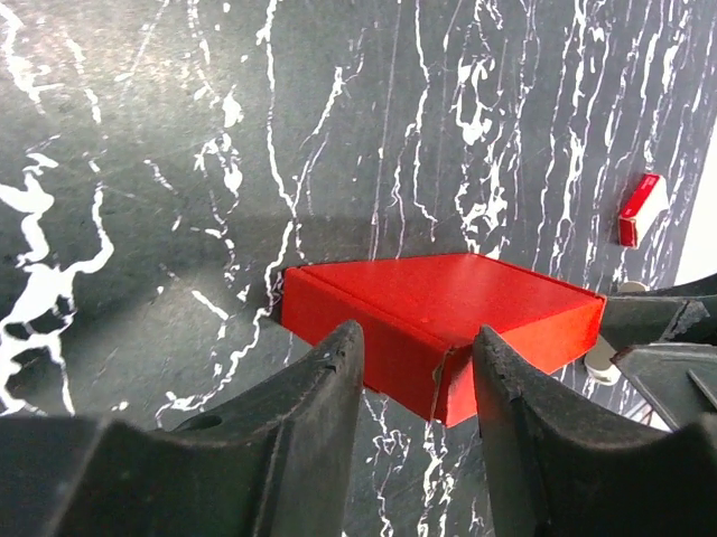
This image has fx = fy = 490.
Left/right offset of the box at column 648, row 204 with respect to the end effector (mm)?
213 mm to the right
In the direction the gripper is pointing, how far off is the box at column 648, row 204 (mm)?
approx. 259 mm
